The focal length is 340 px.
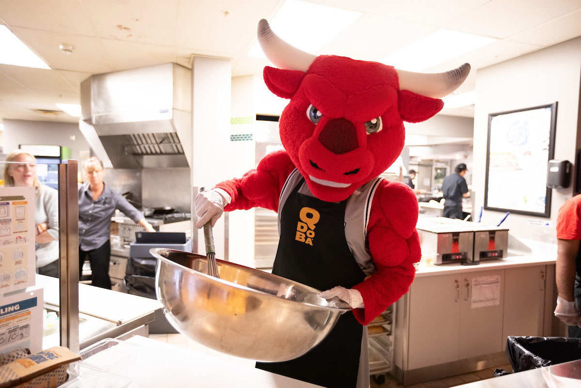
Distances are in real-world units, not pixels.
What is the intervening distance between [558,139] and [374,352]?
258 cm

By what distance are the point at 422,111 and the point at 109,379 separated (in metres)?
1.14

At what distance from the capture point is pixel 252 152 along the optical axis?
4465 millimetres

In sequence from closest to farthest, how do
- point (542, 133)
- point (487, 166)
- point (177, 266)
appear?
point (177, 266) → point (542, 133) → point (487, 166)

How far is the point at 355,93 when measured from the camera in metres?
0.99

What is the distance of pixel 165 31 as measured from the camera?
9.98 ft

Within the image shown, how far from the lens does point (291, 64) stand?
108 centimetres

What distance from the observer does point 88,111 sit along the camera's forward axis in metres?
4.55

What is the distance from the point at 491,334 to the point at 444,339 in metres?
0.46

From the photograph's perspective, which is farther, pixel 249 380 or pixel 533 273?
pixel 533 273

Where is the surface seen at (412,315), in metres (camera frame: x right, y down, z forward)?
(0.86, 0.86, 2.41)

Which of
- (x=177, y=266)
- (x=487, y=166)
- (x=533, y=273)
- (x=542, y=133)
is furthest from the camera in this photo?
(x=487, y=166)

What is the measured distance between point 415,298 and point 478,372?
89 centimetres

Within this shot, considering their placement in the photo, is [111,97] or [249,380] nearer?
[249,380]

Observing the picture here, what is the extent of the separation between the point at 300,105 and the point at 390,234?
486 mm

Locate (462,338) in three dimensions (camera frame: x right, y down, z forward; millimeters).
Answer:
(1302, 1094, 2582)

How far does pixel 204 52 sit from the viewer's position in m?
3.58

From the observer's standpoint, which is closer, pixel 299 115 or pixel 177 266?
pixel 177 266

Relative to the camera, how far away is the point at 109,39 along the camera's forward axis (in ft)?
10.6

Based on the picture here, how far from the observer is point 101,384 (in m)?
0.86

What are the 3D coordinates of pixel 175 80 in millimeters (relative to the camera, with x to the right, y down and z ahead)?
(-1326, -1309, 3934)

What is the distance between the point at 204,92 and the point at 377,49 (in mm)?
1907

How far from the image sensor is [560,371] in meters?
1.08
